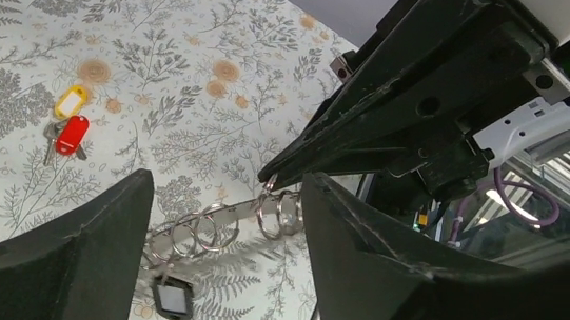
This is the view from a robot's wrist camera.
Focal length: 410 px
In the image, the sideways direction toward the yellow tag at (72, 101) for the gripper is left.
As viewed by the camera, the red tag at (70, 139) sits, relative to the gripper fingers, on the left.
